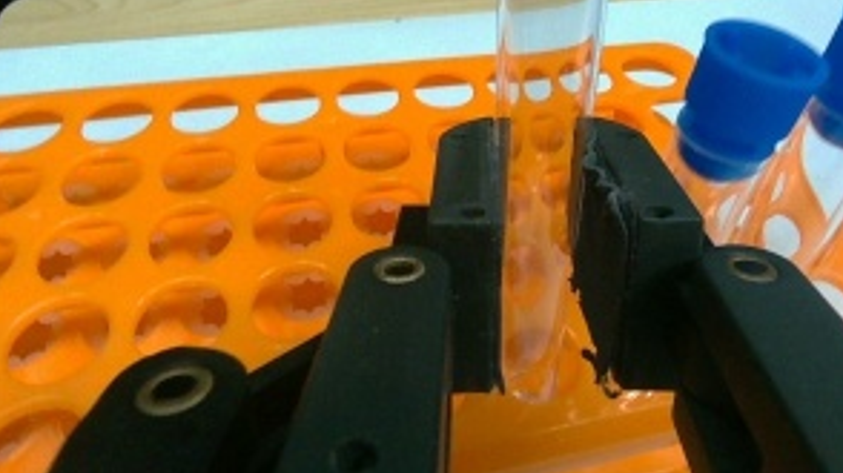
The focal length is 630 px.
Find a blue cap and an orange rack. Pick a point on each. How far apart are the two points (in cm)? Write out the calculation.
Blue cap: at (758, 73), depth ~ 7.9 cm
Orange rack: at (113, 225), depth ~ 14.4 cm
Offset across the image ~ 12.3 cm
Depth offset = 14.4 - 7.9 = 6.5 cm
Straight-line distance = sqrt(offset across the image**2 + depth offset**2) = sqrt(12.3**2 + 6.5**2) = 13.9 cm
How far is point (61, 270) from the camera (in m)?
0.14
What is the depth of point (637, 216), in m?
0.07
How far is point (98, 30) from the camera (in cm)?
32.0
